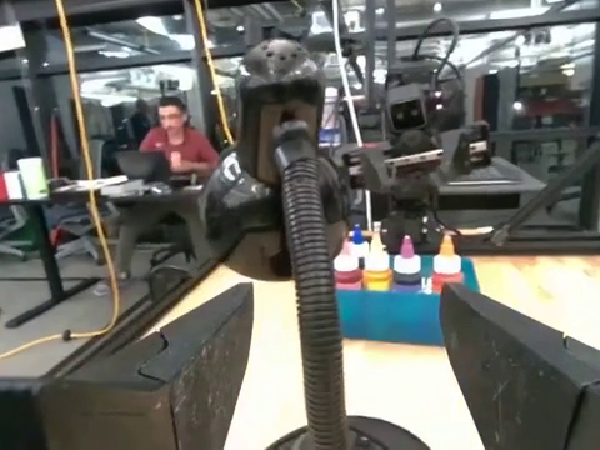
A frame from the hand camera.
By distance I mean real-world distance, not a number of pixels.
[request] Distance from the spot at pixel 140,51 to the spot at pixel 469,426?
[reply] 3.94 metres
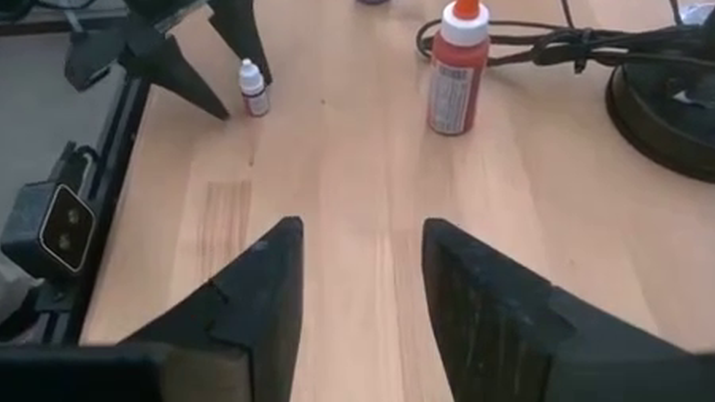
[request] Distance from the spot at pixel 332,201 to the spot at pixel 42,24?
[reply] 1.91 metres
